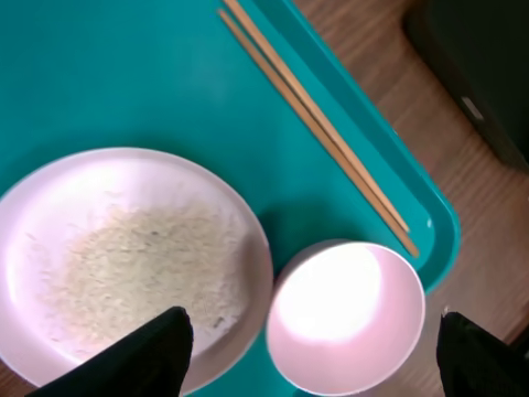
The distance separating the teal tray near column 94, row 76 from the fingertips is 23 centimeters.
The Euclidean distance from the gripper fingertips to the bowl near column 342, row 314 is 21 centimeters.
